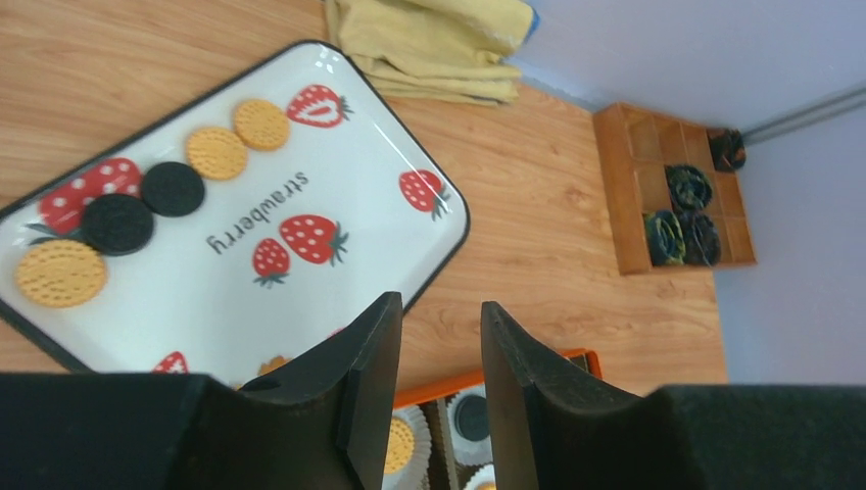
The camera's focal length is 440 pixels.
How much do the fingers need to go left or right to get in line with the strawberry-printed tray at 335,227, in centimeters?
left: 10.5 cm
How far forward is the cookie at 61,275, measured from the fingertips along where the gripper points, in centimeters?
approximately 9.4 cm
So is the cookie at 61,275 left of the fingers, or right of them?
left
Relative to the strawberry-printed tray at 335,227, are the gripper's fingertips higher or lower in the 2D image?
lower
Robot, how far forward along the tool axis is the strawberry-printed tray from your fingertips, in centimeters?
approximately 20.8 cm
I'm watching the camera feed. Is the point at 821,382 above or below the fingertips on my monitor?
below
